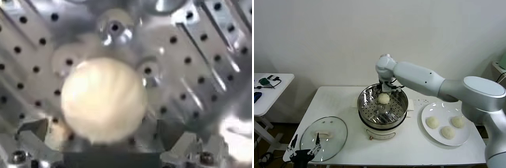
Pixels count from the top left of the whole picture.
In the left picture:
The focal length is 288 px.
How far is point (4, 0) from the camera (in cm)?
23.5
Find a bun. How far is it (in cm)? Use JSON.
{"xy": [102, 99], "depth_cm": 22.9}
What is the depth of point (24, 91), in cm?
26.8
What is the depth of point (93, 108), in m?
0.231
